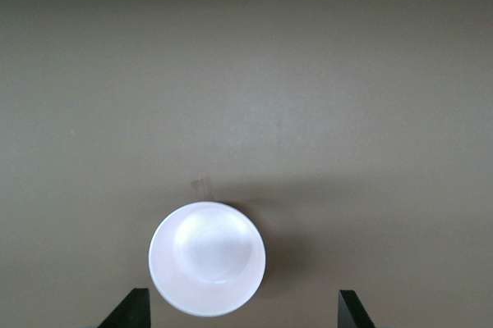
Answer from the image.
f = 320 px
Query: From the wrist camera view, how far is the white bowl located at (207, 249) from the fingertips, in cm? Roughly is fine. Say it as you would aloud.
Result: Twenty-one centimetres
